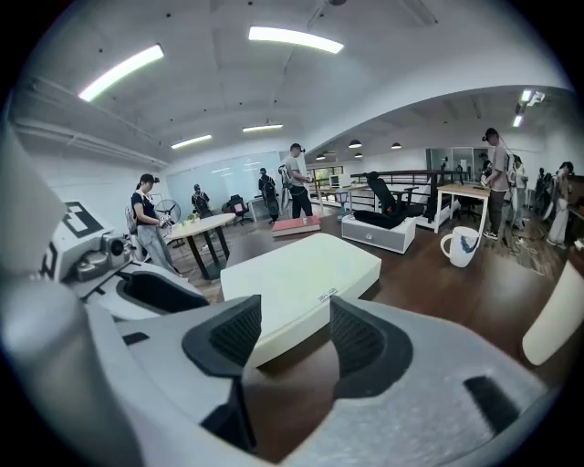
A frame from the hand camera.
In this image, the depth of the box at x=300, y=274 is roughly 28.0 cm.
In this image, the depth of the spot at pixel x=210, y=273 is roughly 184.7 cm.
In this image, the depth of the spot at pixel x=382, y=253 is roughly 38.4 cm.
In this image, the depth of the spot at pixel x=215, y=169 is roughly 422.7 cm.
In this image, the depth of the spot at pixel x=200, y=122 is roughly 317.4 cm.
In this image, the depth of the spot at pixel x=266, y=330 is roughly 16.9 cm.
